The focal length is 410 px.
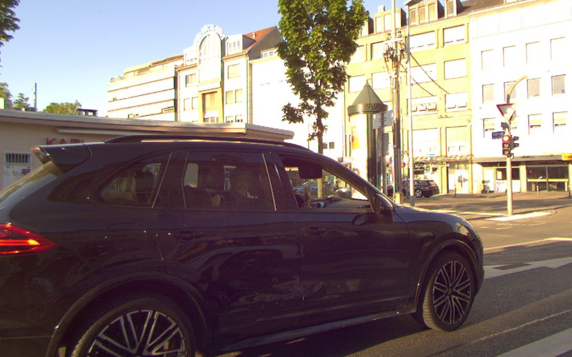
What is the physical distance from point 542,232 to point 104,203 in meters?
11.2

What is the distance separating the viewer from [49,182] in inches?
93.0

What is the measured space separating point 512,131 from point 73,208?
136ft

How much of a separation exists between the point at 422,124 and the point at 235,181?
4165 centimetres

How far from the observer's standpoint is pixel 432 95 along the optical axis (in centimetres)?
4146

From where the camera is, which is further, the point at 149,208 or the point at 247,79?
the point at 247,79

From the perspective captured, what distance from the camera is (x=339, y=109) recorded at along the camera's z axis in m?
46.7

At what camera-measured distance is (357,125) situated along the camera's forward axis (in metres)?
17.2

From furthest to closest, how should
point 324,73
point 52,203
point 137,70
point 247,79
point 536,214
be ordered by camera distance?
point 137,70, point 247,79, point 536,214, point 324,73, point 52,203

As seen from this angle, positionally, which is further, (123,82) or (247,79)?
(123,82)

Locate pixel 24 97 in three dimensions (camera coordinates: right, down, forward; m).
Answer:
(-24.03, -7.20, 37.43)

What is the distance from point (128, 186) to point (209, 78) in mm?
56288

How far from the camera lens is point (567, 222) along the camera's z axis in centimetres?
1286

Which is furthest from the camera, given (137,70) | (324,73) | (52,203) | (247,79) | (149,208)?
(137,70)

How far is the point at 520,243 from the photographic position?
9.01 metres

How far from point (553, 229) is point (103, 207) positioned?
12.1m

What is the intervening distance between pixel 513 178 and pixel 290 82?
31.5m

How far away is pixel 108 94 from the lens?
230 ft

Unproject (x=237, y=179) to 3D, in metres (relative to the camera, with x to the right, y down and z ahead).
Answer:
(-0.35, 0.01, 2.93)

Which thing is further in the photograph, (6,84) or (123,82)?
(123,82)

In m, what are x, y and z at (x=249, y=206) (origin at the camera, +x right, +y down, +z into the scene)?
(-0.26, 0.19, 2.97)

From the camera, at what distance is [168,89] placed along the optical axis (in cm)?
6187

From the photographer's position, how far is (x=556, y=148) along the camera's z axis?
35.6 metres
